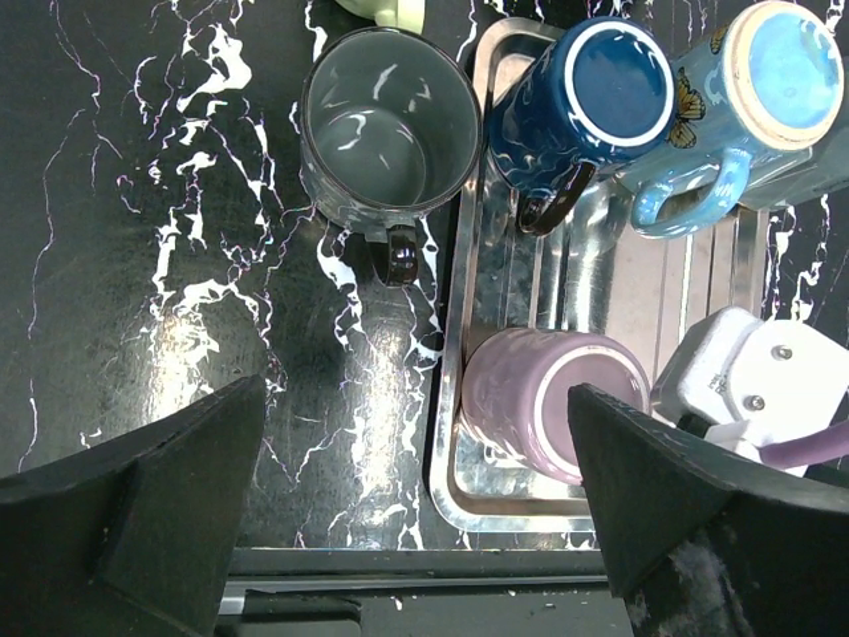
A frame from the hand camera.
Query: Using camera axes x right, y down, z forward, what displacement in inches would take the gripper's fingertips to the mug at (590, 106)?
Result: (3.6, -5.4, 5.2)
